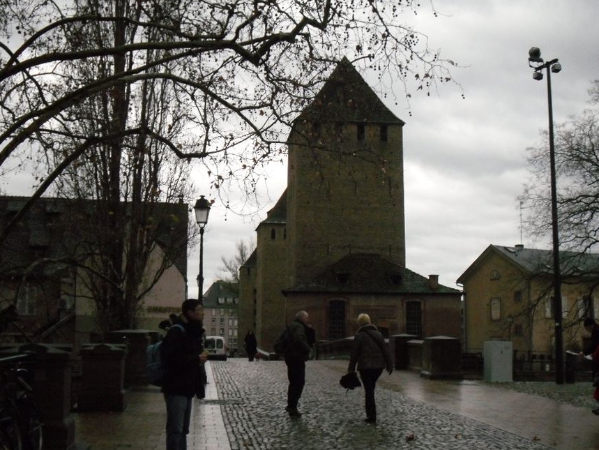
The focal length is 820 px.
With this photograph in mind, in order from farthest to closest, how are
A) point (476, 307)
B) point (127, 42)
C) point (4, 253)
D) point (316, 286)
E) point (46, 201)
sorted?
point (476, 307) > point (316, 286) > point (4, 253) > point (46, 201) > point (127, 42)

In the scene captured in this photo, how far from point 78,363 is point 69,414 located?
1141cm

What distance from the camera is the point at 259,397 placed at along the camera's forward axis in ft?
56.9

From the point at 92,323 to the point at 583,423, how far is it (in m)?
25.6

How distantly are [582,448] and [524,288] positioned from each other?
25.0m

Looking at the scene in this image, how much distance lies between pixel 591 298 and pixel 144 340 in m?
17.2

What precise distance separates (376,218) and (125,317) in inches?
1616

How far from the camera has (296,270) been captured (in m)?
62.8

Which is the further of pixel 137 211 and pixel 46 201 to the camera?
pixel 46 201

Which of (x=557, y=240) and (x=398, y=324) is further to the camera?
(x=398, y=324)

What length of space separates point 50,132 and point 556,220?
53.2 feet

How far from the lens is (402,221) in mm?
63821

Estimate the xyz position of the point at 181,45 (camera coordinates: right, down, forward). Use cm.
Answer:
(-150, -229, 1054)

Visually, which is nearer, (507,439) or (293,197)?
(507,439)

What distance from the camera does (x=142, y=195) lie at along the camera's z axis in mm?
25055

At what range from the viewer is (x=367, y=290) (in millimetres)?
58862

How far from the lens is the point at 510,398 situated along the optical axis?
17.7 m

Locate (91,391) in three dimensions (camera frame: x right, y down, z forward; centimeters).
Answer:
(-349, 280, 1388)

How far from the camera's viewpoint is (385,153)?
200 feet

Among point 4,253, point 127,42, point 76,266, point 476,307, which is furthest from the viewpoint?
point 476,307

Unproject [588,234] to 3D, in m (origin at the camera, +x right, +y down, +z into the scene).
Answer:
(10.30, 0.32, 29.07)

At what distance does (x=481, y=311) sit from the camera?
71102 mm

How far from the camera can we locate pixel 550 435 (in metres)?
11.8
